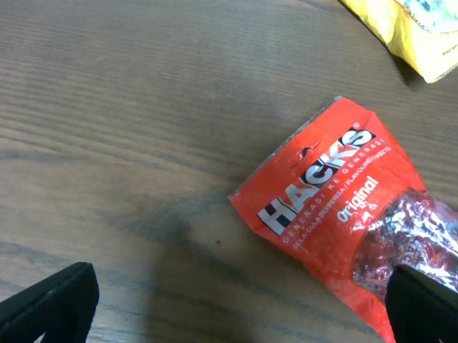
- so is the packet at pixel <333, 200> left of the tool tip or what
- No.
- In gripper-forward terms, how far away is the packet at pixel <333, 200> from the tips?
- 8.2 cm.
